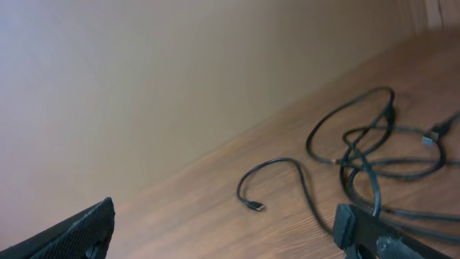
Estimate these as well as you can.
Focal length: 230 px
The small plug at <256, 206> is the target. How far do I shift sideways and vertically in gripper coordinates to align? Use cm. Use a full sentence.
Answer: It's 4.4 centimeters right and 19.6 centimeters down in the gripper's frame.
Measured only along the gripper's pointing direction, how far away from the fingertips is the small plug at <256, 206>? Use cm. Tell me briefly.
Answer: Looks like 21.7 centimeters.
